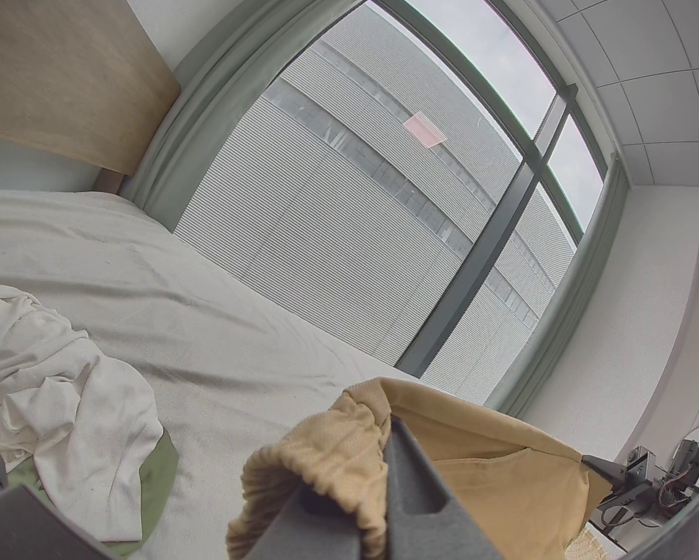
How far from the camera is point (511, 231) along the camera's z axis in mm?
1293

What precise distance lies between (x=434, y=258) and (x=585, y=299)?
1382 millimetres

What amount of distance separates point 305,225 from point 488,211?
108.7cm

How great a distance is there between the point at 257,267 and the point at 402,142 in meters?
0.903

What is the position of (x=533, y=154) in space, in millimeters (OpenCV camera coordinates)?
(1216, -847, 1347)

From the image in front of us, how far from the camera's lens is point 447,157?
1233 mm

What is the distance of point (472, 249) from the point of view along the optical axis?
4.563ft

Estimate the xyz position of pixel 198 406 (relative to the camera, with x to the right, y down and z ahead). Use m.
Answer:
(-0.203, 0.166, 0.292)

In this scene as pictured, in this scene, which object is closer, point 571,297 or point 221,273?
point 221,273

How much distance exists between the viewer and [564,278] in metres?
1.462

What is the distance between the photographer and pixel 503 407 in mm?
1406

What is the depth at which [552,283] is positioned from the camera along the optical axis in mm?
1521

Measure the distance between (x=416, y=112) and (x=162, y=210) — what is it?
1.244m

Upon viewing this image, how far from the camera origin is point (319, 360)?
0.725 m

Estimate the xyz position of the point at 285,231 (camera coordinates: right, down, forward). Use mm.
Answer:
(-274, -206, 1070)

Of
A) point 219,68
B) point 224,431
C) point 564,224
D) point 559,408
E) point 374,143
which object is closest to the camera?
point 224,431

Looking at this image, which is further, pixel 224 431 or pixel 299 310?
pixel 299 310

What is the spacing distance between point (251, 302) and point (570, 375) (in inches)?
82.10

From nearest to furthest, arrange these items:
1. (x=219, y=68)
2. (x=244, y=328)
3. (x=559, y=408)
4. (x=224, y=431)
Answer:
(x=224, y=431), (x=244, y=328), (x=219, y=68), (x=559, y=408)

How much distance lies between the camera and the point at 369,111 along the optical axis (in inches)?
42.33

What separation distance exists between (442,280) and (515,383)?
2.882ft

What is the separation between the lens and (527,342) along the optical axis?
1.490m
